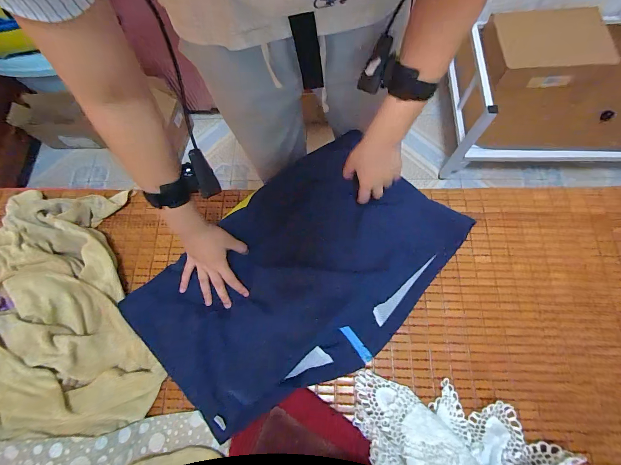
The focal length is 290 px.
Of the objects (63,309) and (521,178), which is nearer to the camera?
(63,309)

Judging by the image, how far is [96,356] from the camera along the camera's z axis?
49.3cm

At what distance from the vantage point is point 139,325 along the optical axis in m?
0.487

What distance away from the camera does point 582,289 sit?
0.513m

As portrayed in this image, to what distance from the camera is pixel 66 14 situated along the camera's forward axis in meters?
0.217

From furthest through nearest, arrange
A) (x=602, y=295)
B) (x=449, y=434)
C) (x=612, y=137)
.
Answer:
1. (x=612, y=137)
2. (x=602, y=295)
3. (x=449, y=434)

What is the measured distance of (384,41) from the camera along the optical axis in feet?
1.253

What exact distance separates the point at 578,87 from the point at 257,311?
4.859 feet

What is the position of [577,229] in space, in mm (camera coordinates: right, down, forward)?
(501, -5, 548)

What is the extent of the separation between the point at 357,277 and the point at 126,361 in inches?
16.82

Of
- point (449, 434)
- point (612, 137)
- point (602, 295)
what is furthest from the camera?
point (612, 137)

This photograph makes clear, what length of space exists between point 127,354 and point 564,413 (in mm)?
734

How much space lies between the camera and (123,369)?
0.506 m

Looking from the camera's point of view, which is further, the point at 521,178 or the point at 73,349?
the point at 521,178

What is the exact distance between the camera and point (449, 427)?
17.99 inches

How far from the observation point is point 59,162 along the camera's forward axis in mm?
1278

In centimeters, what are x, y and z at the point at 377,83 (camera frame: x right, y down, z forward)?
(9.3, -20.7, 40.5)

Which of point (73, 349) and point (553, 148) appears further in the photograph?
point (553, 148)

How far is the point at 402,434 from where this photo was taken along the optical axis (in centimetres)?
43.9

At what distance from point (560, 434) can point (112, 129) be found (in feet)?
2.519

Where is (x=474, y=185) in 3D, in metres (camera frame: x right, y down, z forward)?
(0.631, -0.182, 1.126)

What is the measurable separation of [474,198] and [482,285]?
17.2cm

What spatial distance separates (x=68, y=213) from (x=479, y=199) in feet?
2.599
